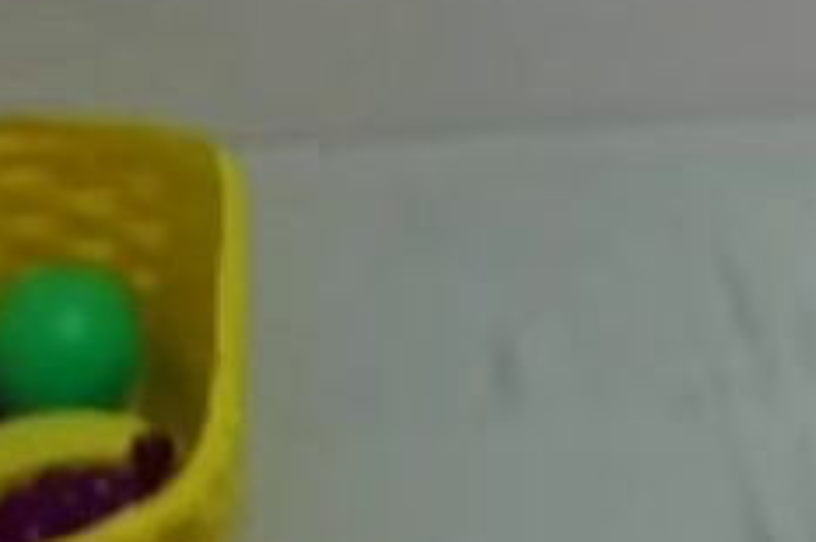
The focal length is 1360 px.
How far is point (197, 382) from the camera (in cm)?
47.8
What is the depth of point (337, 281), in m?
0.575
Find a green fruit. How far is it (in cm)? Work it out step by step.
Location: (50, 354)
Endpoints: (45, 267), (54, 407)
Span in the image = sqrt((54 - 45)**2 + (407 - 267)**2) = 140 px
Physical span ~ 5.2 cm
Distance = focal length * physical span / span in the image = 1360 * 5.2 / 140 = 50.5 cm
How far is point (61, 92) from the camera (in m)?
0.636
